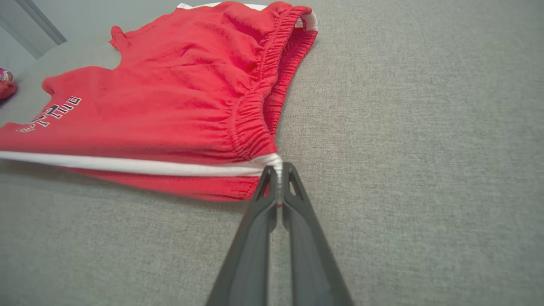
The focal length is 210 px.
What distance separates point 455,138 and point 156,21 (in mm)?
379

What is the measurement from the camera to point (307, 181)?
13.5 centimetres

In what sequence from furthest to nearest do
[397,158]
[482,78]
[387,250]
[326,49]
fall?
[326,49], [482,78], [397,158], [387,250]

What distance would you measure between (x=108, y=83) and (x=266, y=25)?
17.2cm

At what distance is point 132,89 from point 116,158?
0.074 metres

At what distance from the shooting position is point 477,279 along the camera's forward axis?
0.095 metres

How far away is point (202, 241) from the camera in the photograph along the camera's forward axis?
0.430ft

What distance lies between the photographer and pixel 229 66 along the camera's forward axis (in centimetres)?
18.2

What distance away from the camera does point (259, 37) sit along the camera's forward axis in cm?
19.2

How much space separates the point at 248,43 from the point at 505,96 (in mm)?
204

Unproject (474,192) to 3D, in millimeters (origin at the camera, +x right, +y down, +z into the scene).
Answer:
(114, 23, 113)

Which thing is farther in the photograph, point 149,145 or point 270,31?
point 270,31

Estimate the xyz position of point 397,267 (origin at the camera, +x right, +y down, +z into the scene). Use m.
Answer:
(0.064, 0.059, 0.105)

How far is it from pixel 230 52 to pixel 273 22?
0.048m

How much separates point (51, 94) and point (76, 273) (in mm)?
204

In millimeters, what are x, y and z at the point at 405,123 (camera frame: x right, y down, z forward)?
(93, -20, 144)

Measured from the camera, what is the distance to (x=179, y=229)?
0.137m

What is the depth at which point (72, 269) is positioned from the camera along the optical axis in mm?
143

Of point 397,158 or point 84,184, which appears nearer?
point 397,158

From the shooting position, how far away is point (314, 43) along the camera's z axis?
211 millimetres

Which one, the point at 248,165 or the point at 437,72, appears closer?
the point at 248,165

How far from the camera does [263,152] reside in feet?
0.413

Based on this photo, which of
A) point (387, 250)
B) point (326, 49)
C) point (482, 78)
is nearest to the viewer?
point (387, 250)
